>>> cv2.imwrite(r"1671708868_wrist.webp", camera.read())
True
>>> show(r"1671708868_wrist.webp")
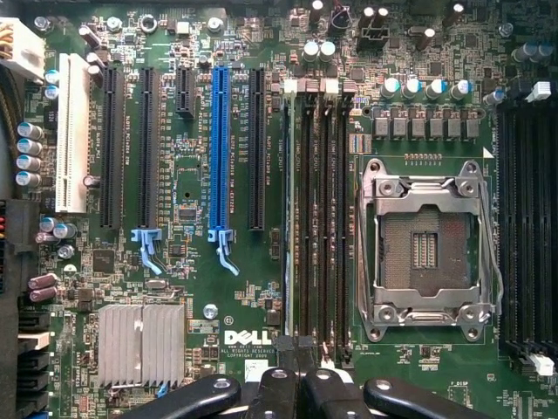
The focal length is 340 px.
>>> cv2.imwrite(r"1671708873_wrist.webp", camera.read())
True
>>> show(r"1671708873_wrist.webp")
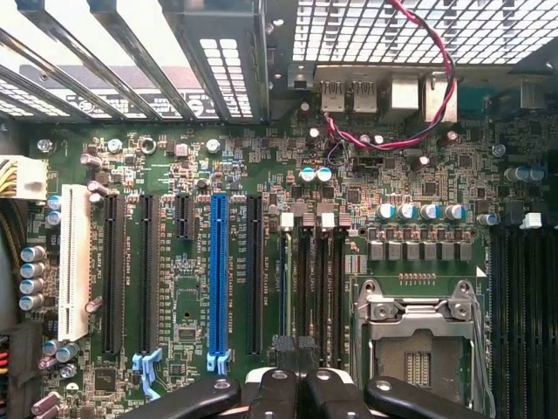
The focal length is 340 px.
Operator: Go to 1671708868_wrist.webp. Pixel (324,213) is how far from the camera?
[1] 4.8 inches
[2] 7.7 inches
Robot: 2
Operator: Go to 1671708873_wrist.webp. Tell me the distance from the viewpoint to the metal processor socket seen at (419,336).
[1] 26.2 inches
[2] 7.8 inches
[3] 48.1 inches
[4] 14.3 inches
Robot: 2
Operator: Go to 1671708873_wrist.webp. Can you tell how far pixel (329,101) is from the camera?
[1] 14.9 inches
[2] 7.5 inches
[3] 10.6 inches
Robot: 2
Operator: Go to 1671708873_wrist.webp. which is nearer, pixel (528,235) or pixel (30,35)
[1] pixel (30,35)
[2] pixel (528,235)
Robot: 1
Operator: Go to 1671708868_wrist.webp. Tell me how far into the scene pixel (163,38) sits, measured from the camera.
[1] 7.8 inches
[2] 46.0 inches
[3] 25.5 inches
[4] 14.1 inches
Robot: 1
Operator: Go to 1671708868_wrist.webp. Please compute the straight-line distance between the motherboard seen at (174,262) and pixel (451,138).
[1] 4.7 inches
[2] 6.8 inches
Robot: 2
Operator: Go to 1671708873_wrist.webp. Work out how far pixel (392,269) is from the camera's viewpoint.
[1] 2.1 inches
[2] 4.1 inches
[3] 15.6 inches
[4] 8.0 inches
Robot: 4
